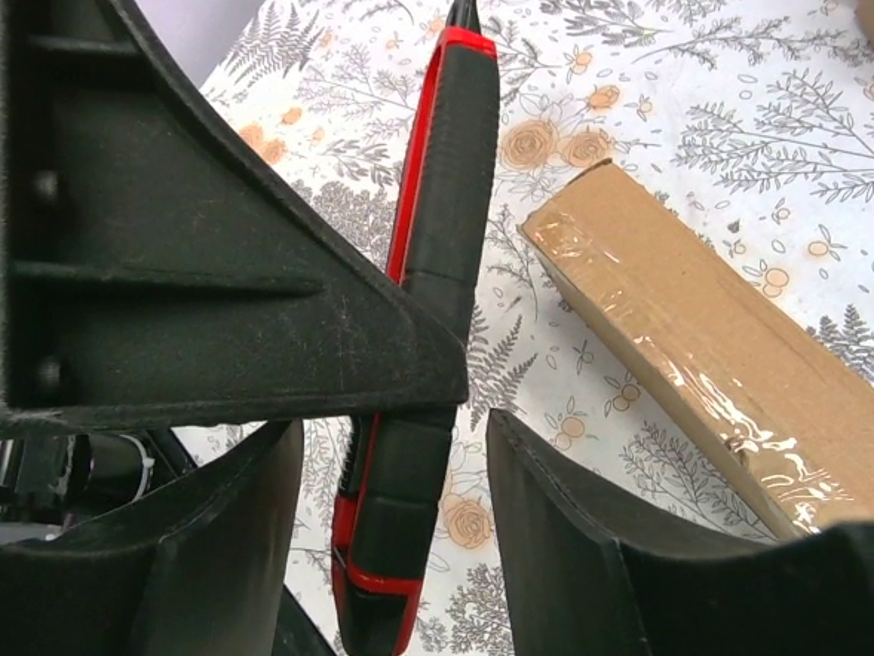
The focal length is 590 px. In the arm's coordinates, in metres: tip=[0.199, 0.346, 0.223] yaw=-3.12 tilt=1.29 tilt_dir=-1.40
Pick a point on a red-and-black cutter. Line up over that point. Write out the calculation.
Red-and-black cutter: pixel (396, 457)
Spot straight below the gripper: (394, 424)
Error right in the picture: about 0.016 m
Error up in the picture: about -0.015 m
Picture right, in the arm's axes = (cos(yaw), sin(yaw)) = (cos(-3.12), sin(-3.12)) = (-1.000, -0.022)
Picture up, in the arm's axes = (-sin(yaw), cos(yaw)) = (0.022, -1.000)
Move = error right * picture right + error up * picture up = 0.016 * (-1.000, -0.022) + (-0.015) * (0.022, -1.000) = (-0.016, 0.015) m
Target = tip + move = (0.199, 0.346) + (-0.016, 0.015) = (0.183, 0.361) m
Length of the move = sqrt((-0.016)^2 + 0.015^2) = 0.022 m
Already lined up (within 0.02 m)? 0.022 >= 0.02, so no
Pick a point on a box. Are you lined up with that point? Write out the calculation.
Box: pixel (766, 402)
Spot straight below the gripper: (394, 424)
Error right in the picture: about 0.093 m
Error up in the picture: about 0.022 m
Picture right, in the arm's axes = (cos(yaw), sin(yaw)) = (cos(-3.12), sin(-3.12)) = (-1.000, -0.022)
Picture up, in the arm's axes = (-sin(yaw), cos(yaw)) = (0.022, -1.000)
Move = error right * picture right + error up * picture up = 0.093 * (-1.000, -0.022) + 0.022 * (0.022, -1.000) = (-0.093, -0.024) m
Target = tip + move = (0.199, 0.346) + (-0.093, -0.024) = (0.106, 0.322) m
Length of the move = sqrt((-0.093)^2 + (-0.024)^2) = 0.096 m
Lined up (within 0.02 m)? 0.096 >= 0.02, so no
